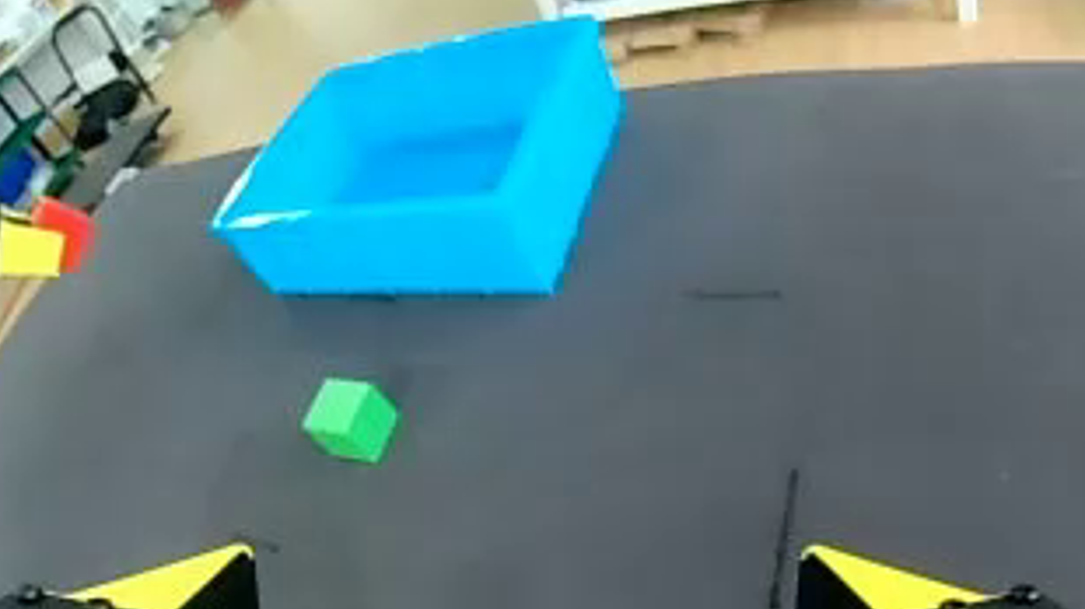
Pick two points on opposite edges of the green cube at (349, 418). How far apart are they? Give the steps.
Real span: about 4.4 cm
Opposite edges: (313, 400), (391, 439)
Span in the image = sqrt((391 - 313)^2 + (439 - 400)^2) = 87 px
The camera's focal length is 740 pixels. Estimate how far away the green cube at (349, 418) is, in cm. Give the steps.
Distance from the camera = focal length * real span / span in the image = 740 * 4.4 / 87 = 37.4 cm
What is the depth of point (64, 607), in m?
0.071
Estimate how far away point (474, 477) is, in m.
0.332
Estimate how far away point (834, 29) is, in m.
1.678
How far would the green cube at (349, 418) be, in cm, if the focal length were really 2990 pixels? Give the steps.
Distance from the camera = focal length * real span / span in the image = 2990 * 4.4 / 87 = 151.2 cm
